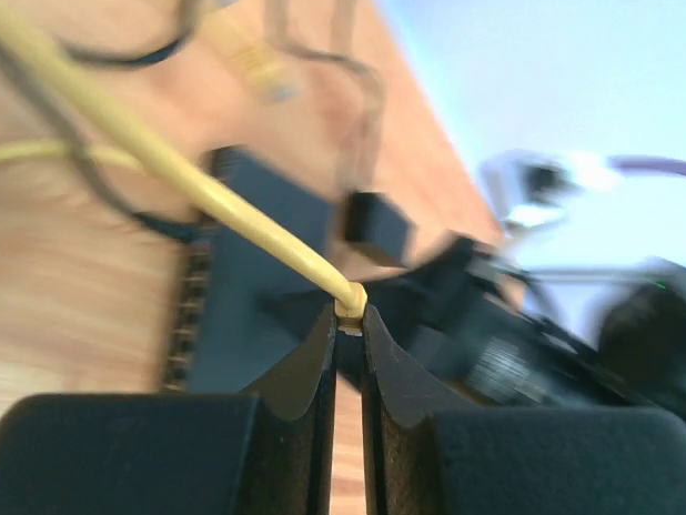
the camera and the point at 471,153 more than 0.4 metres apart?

yes

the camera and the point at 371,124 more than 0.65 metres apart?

no

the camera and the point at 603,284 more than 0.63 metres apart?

yes

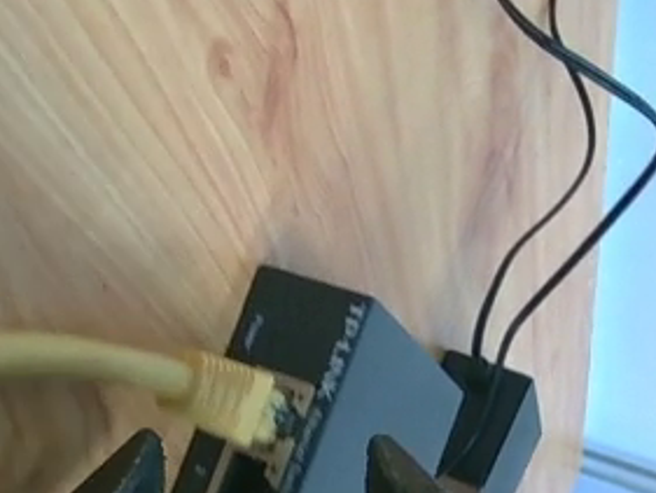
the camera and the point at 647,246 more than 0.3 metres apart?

yes

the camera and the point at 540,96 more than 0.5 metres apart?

no

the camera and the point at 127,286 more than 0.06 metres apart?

yes

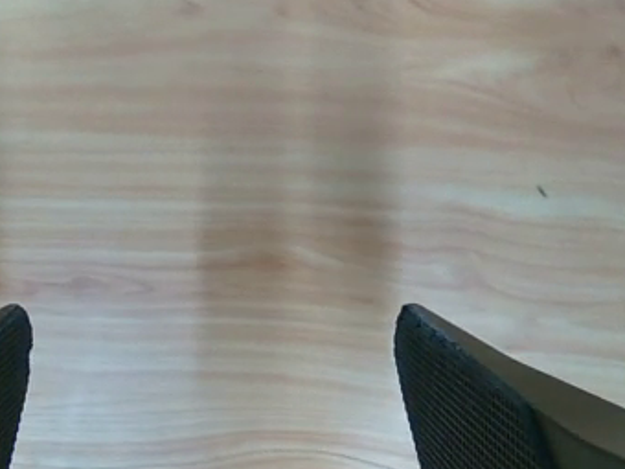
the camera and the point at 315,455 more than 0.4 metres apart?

no

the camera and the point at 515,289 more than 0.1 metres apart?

yes

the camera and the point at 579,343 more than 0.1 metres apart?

yes

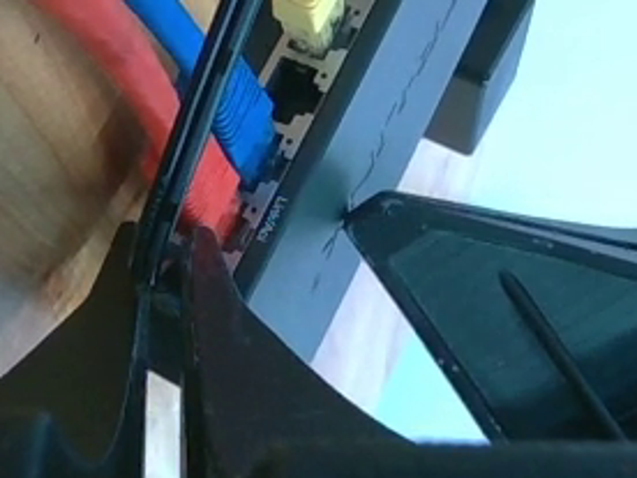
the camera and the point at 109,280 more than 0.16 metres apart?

no

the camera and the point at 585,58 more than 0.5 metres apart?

yes

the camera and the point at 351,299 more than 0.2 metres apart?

yes

